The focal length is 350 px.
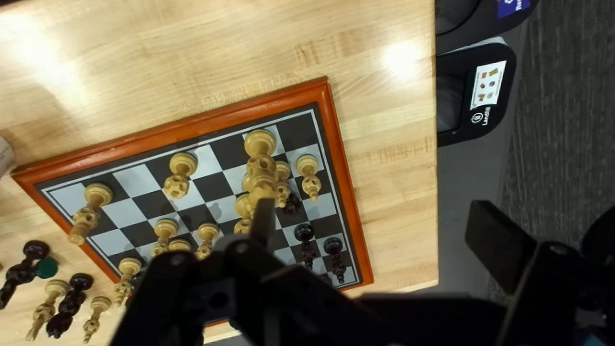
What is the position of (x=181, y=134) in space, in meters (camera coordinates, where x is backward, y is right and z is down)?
(-0.391, -0.140, -0.042)

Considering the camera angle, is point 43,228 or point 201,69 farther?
point 43,228

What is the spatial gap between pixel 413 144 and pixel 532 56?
1.516 m

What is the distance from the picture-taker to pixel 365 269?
56.3 cm

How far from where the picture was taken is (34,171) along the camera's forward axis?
1.295 feet

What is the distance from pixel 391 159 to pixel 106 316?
0.513m

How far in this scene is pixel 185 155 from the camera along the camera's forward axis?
0.403 meters

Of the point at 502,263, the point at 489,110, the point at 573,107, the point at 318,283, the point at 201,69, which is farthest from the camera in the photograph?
the point at 573,107

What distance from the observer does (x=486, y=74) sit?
95.0cm

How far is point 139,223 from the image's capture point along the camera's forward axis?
1.478 feet

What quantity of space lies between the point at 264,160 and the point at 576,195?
2.451 meters

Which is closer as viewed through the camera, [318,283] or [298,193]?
[318,283]

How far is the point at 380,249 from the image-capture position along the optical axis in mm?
575

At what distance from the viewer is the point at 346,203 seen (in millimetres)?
476

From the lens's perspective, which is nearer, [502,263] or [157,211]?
[502,263]

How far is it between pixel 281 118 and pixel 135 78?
0.155 m

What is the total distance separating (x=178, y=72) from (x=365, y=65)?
0.199 m

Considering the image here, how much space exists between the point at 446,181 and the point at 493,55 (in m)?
1.125

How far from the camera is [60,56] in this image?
34.1cm

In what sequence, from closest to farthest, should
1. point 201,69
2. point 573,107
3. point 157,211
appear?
point 201,69 → point 157,211 → point 573,107

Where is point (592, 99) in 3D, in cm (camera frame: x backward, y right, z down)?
(-176.8, 142.8, -37.0)

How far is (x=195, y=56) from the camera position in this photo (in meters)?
0.356

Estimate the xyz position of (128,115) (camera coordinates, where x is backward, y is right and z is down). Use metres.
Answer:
(-0.382, -0.195, -0.062)
